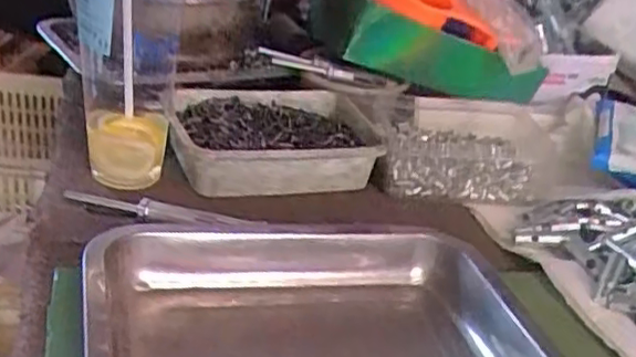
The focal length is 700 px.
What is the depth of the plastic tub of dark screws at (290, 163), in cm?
61.1
